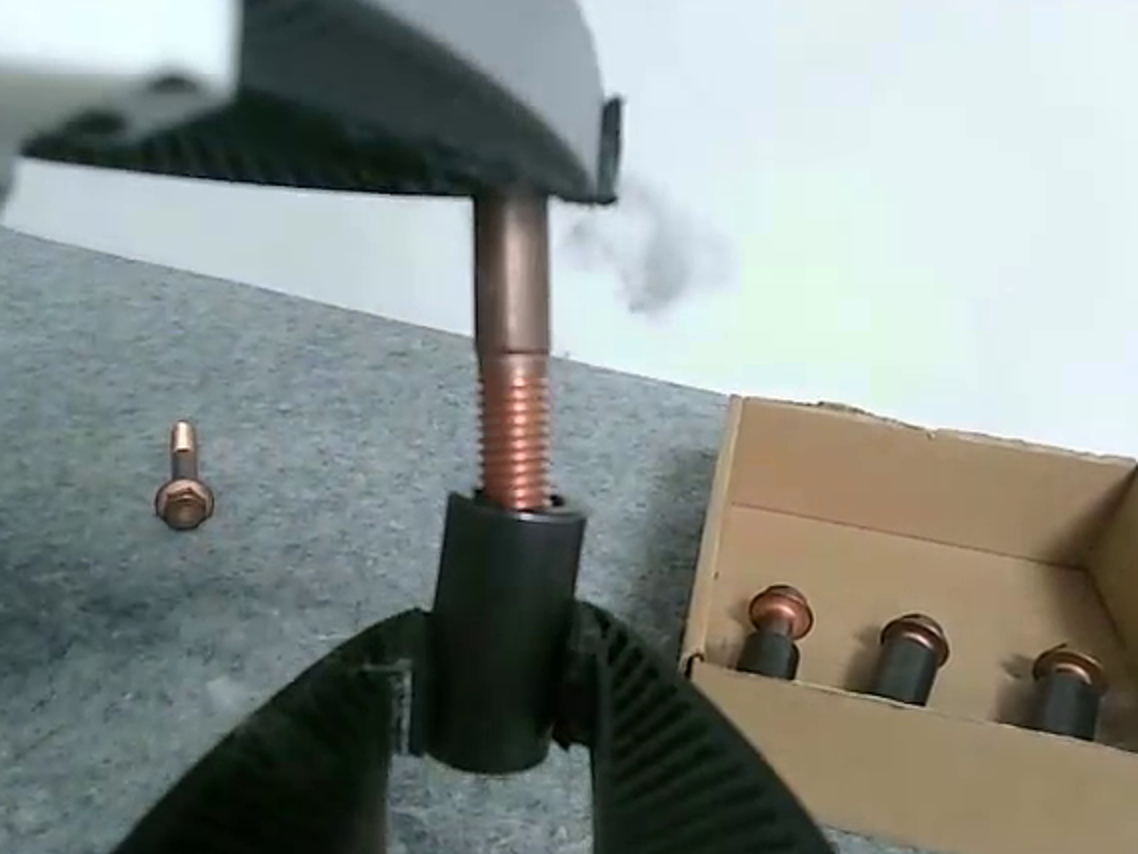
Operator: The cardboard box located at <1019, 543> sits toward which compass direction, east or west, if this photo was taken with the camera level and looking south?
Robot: west
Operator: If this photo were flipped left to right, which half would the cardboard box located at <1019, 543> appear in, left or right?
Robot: left
